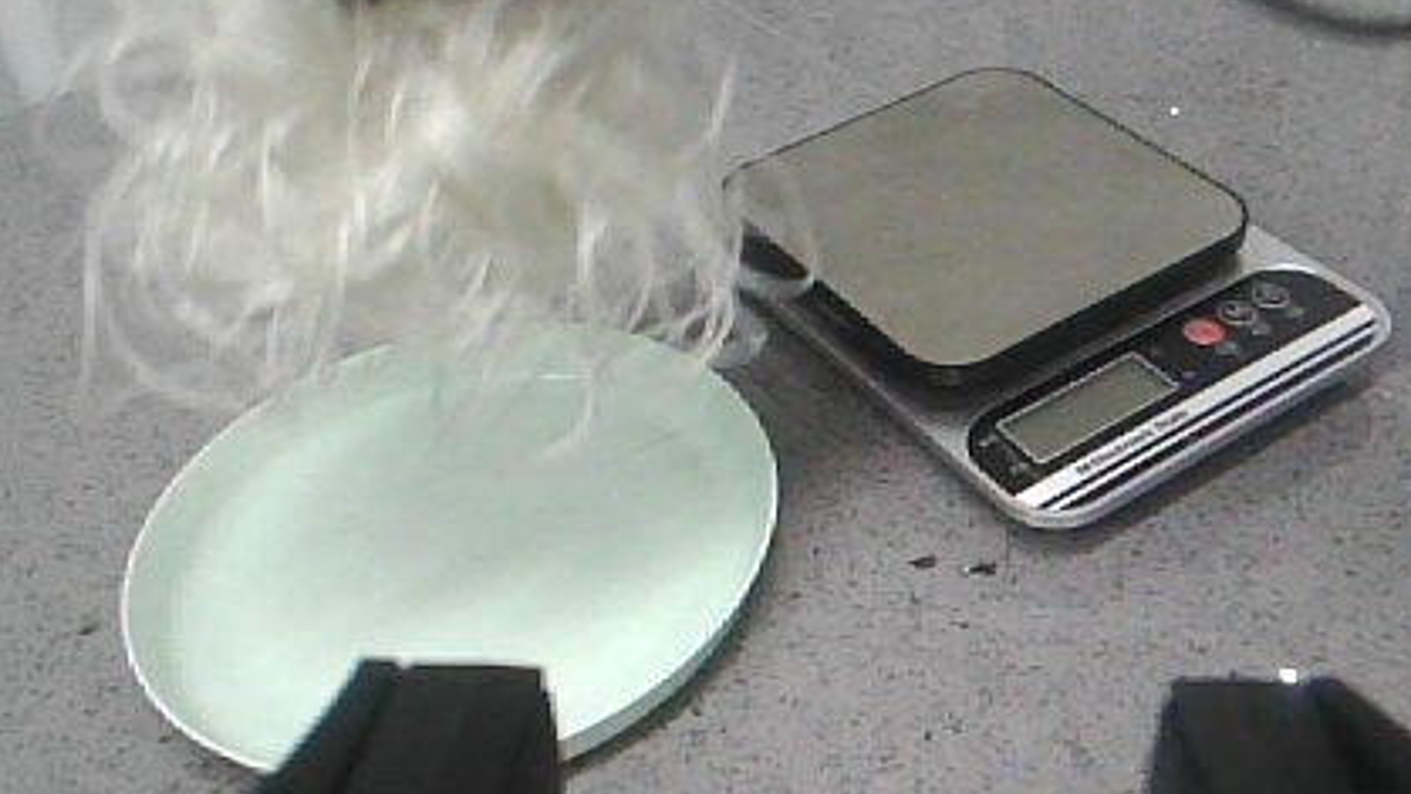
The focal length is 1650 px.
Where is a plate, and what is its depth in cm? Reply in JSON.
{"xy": [460, 538], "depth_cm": 48.6}
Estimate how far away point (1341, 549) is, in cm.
46.6
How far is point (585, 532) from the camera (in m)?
0.484
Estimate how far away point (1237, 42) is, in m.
0.695
